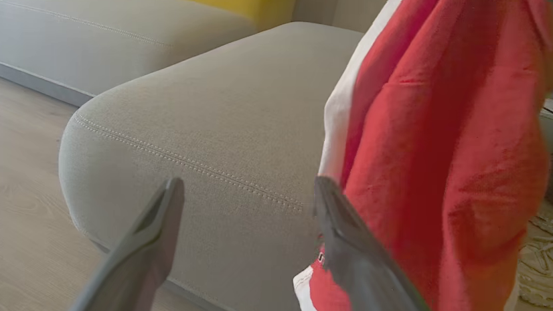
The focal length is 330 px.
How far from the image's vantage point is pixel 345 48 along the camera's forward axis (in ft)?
2.956

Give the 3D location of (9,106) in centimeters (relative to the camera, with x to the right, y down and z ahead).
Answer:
(-90.5, -16.5, 103.7)

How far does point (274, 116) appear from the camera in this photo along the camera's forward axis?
0.512 meters

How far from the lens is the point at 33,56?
0.986 m

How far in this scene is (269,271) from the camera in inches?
16.74

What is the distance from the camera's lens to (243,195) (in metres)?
0.411

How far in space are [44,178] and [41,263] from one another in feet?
0.908

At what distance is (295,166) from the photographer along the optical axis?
42.1cm

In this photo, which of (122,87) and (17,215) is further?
(17,215)

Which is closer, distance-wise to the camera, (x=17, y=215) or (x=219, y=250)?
(x=219, y=250)

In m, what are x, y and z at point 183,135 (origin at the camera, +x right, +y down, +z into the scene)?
(-0.132, -0.029, 0.455)

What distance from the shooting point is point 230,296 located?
18.99 inches

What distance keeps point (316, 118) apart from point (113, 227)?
14.78 inches

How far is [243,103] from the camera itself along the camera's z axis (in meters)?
0.531

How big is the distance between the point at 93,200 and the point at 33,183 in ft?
1.377

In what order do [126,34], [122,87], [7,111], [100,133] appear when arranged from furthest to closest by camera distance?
1. [7,111]
2. [126,34]
3. [122,87]
4. [100,133]

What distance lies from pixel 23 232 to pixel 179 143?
1.651 ft

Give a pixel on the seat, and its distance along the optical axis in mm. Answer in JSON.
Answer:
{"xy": [233, 117], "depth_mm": 492}
